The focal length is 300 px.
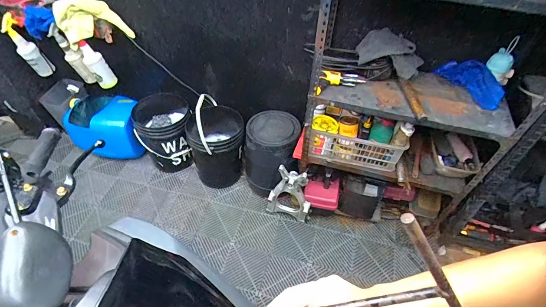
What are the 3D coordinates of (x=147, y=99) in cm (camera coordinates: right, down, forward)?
(-70.2, -30.2, 169.3)

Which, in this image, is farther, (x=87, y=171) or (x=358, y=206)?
(x=87, y=171)

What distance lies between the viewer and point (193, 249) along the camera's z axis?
1471 millimetres

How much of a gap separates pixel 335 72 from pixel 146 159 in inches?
49.06

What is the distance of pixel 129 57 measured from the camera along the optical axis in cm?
151.7

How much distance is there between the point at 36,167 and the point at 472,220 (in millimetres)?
1621

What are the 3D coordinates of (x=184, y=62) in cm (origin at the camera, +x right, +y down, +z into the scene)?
(-44.2, -45.3, 151.1)

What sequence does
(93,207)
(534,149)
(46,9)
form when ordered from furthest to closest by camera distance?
(93,207)
(46,9)
(534,149)

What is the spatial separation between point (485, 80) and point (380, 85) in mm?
380

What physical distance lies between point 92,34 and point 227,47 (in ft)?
1.962

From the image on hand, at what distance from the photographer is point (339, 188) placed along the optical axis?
1.510 m

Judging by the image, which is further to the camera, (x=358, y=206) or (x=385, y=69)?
(x=358, y=206)

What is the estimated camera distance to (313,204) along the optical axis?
147.0 cm

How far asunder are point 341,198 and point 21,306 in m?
1.334

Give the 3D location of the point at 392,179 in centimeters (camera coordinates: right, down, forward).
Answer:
(51.3, 11.3, 130.6)

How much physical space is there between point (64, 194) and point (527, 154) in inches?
51.70

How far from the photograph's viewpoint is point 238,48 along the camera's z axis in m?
1.385

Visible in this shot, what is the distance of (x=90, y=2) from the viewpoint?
51.67 inches

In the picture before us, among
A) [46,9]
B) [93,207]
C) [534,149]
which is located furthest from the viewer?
[93,207]

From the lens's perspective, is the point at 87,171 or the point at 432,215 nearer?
the point at 432,215

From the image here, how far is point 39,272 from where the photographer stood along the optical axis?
407 millimetres

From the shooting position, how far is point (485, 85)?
1.107m

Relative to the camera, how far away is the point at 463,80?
3.684 feet
